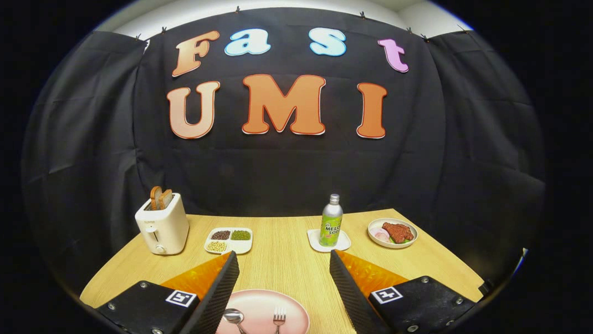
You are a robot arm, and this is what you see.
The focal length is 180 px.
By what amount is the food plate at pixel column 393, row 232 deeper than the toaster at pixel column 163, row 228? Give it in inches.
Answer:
6.6 inches
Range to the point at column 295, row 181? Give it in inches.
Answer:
30.5 inches
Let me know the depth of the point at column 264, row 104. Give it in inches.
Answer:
27.8 inches
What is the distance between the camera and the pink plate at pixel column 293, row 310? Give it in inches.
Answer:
9.9 inches
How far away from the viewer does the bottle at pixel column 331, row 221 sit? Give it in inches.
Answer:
18.8 inches
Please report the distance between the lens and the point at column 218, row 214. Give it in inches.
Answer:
30.9 inches
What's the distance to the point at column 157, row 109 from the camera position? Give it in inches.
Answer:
26.3 inches
